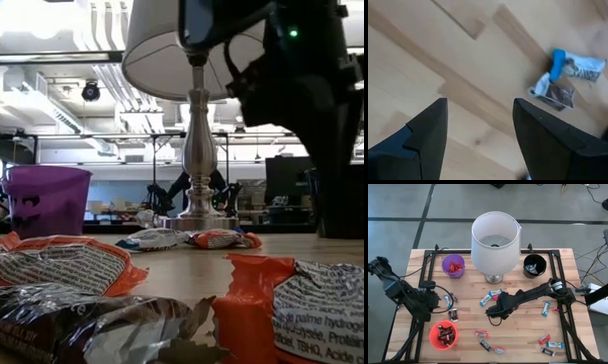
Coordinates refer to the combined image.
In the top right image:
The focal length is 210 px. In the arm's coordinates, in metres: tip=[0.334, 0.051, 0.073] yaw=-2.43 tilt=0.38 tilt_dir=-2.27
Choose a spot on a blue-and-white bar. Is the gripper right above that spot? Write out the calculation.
Blue-and-white bar: pixel (583, 67)
Where the gripper would land: (444, 69)
Gap right in the picture ~ 0.163 m
Gap up in the picture ~ -0.011 m
Picture right, in the arm's axes = (cos(yaw), sin(yaw)) = (cos(-2.43), sin(-2.43)) = (-0.757, -0.653)
Picture up, in the arm's axes = (-sin(yaw), cos(yaw)) = (0.653, -0.757)
Move = gap right * picture right + gap up * picture up = 0.163 * (-0.757, -0.653) + (-0.011) * (0.653, -0.757) = (-0.131, -0.098) m
New position = tip + move = (0.334, 0.051) + (-0.131, -0.098) = (0.203, -0.047) m
Length of the move = sqrt((-0.131)**2 + (-0.098)**2) = 0.164 m
Lined up (within 0.02 m)? 0.164 >= 0.02, so no
